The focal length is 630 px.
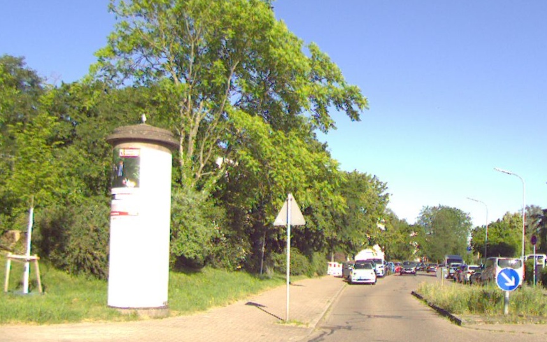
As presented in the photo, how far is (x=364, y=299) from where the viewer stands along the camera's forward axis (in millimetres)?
21075

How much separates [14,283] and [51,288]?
108 inches

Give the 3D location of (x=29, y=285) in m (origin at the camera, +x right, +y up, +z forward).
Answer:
(-6.31, -2.83, 16.11)

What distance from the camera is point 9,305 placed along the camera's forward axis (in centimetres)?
1250

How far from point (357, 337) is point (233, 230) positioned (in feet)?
68.5

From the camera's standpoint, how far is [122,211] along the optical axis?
1390 centimetres

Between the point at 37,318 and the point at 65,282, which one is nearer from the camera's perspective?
the point at 37,318

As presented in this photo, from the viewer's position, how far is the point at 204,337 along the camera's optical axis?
35.7 feet

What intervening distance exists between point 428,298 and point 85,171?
13275 millimetres

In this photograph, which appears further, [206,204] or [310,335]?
[206,204]

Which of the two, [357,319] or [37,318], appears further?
[357,319]

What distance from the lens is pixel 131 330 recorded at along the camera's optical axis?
1106cm

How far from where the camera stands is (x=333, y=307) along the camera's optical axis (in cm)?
1750

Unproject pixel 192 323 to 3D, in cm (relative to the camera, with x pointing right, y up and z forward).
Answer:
(-163, -294, 1238)

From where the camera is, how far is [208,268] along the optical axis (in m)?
26.3

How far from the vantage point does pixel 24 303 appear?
12589mm

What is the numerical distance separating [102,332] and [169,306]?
3.67 metres

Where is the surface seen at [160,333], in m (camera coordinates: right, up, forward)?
(-2.03, -2.80, 11.06)

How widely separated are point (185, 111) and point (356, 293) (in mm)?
11036

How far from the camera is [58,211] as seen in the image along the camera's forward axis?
21.5 metres

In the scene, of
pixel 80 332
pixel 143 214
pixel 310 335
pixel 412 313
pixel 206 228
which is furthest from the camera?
pixel 206 228

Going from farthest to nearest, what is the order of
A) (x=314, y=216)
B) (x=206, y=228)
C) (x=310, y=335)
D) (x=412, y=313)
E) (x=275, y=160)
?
(x=314, y=216) > (x=206, y=228) > (x=275, y=160) > (x=412, y=313) > (x=310, y=335)

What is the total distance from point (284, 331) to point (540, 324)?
589 cm
